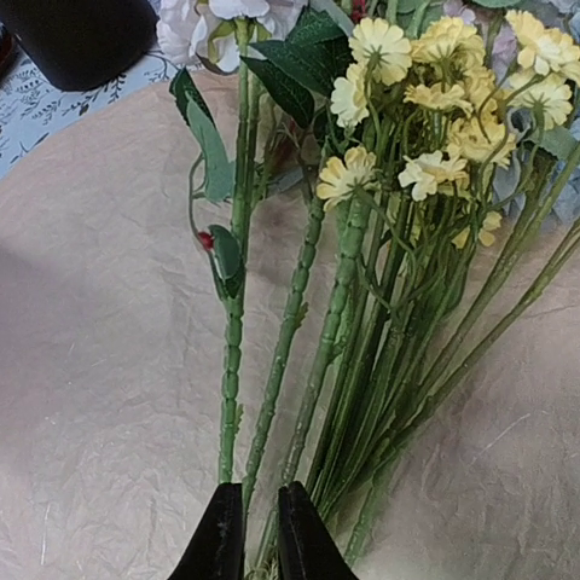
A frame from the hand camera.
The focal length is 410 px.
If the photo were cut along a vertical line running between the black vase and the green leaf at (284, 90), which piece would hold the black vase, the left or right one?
left
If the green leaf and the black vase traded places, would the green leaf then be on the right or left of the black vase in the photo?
left
